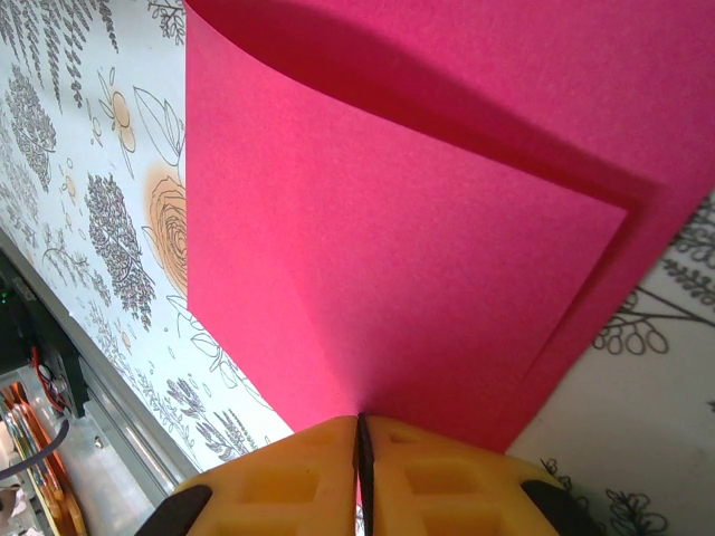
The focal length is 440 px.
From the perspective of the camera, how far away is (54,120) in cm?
17.6

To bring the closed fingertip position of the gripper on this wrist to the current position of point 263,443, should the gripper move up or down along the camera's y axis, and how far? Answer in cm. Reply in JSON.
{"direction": "down", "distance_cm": 1.8}

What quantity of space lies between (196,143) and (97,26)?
0.056 m

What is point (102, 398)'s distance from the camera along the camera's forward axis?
0.288m

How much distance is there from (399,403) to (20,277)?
1.343 ft

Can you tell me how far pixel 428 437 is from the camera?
0.254ft

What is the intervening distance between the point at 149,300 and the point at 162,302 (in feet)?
0.045

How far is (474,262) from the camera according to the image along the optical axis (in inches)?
2.38

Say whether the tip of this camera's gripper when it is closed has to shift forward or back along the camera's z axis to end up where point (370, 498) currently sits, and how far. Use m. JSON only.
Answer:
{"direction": "back", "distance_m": 0.020}

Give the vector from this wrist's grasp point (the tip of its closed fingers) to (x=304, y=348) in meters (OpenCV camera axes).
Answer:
(-0.014, -0.017, 0.004)

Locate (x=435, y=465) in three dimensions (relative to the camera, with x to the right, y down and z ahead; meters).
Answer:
(0.012, 0.032, 0.070)

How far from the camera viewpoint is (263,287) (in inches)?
4.00

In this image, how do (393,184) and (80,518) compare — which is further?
(80,518)

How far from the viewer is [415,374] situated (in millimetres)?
76

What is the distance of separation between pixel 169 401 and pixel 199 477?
0.135 meters

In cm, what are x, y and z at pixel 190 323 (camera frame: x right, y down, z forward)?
(-5.6, 1.8, 14.3)

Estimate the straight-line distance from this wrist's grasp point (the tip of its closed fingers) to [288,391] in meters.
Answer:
0.025

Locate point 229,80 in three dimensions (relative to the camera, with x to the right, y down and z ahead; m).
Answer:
(-0.026, -0.037, 0.086)

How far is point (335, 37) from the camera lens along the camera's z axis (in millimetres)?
66

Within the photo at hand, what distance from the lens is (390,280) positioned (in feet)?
0.238

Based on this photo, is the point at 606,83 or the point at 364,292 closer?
the point at 606,83

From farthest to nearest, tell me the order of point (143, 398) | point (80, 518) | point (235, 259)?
point (80, 518), point (143, 398), point (235, 259)

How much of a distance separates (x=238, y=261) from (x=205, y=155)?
0.085ft

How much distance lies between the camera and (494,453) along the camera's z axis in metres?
0.071

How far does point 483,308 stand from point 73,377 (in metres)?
0.337

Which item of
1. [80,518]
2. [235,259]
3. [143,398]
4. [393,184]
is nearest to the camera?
[393,184]

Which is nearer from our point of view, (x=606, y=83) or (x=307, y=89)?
(x=606, y=83)
